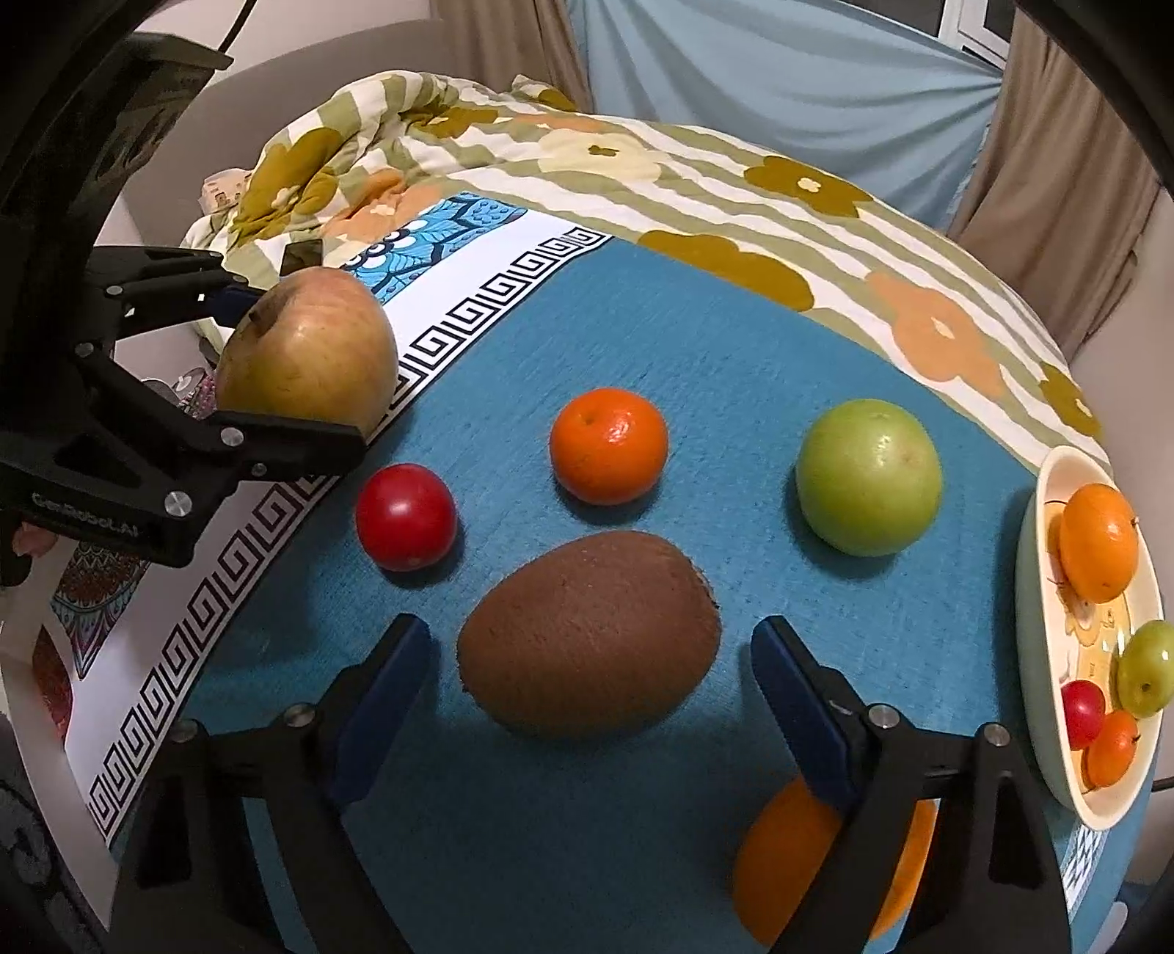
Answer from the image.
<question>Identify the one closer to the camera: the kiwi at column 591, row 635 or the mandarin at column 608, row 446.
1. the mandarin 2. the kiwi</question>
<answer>2.</answer>
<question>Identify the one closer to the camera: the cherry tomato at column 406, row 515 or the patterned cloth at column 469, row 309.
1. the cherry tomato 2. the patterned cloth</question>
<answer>1.</answer>
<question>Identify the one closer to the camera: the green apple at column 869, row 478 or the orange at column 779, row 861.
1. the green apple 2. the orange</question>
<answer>2.</answer>
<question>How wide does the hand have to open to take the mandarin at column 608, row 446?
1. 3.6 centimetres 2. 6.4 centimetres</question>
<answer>1.</answer>
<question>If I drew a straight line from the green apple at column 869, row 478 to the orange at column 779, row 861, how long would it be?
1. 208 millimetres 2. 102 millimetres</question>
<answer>2.</answer>
